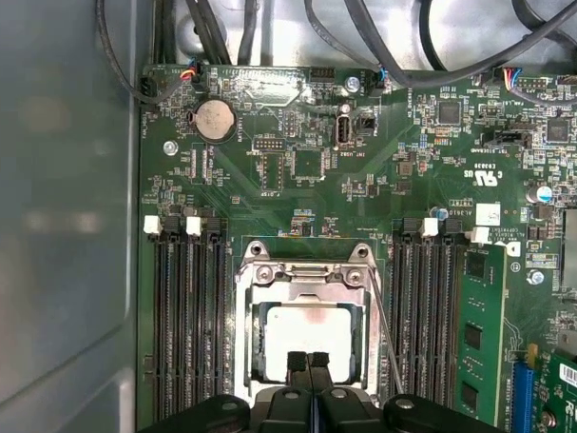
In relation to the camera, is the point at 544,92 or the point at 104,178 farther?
the point at 544,92

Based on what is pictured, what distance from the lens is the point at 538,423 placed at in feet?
0.601

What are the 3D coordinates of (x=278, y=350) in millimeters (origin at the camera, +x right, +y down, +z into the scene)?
(-5, 68, 190)

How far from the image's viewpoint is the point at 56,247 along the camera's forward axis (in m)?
0.133

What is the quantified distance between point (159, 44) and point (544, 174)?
0.221m

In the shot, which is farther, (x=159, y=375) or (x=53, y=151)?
(x=159, y=375)

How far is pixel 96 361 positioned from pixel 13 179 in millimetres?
90

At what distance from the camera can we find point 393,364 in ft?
0.646

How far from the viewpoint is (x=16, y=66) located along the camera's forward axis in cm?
11.1

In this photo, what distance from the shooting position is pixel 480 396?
17.4 centimetres

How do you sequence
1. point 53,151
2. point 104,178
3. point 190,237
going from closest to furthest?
point 53,151
point 104,178
point 190,237

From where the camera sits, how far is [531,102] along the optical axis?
199 mm

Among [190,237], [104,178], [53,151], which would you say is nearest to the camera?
[53,151]

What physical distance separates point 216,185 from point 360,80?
0.093 meters

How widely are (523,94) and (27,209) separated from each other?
0.215 metres

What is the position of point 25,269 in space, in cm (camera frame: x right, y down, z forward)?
(-8.3, 1.7, 11.7)

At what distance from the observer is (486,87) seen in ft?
0.652

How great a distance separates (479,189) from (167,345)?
184mm

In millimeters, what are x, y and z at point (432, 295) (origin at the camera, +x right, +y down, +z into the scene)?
(75, 41, 196)

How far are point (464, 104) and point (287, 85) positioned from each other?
94 millimetres

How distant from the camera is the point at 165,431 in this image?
0.301ft

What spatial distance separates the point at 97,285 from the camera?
0.531 feet
